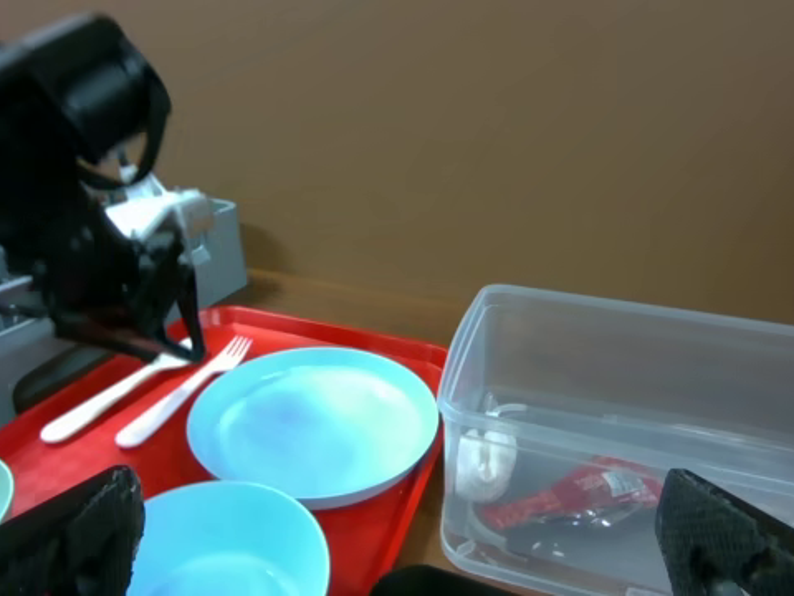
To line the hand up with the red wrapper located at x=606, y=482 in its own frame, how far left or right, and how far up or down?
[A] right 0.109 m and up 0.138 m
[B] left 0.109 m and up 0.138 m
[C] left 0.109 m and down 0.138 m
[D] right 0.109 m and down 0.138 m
D

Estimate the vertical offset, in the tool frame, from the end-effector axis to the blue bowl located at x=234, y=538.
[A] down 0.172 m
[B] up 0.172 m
A

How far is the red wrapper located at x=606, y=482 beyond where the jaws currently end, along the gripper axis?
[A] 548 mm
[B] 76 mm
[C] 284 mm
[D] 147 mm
D

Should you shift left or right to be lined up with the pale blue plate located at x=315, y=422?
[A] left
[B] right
A

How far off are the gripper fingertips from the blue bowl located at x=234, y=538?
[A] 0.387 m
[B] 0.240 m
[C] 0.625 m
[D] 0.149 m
B

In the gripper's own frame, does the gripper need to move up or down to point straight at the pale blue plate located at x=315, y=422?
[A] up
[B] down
B

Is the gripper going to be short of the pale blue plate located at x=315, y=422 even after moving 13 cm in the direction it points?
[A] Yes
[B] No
A

